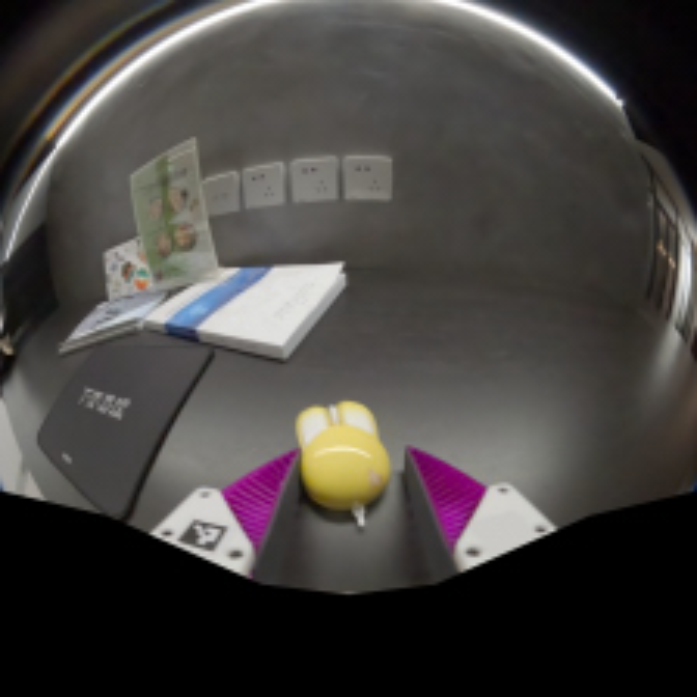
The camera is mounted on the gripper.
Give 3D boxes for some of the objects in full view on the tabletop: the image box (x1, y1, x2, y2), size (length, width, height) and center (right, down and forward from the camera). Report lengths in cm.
1. yellow computer mouse: [296, 401, 392, 510], [7.6, 5.5, 5.0], [-0.5, 7.4, 17.8] cm

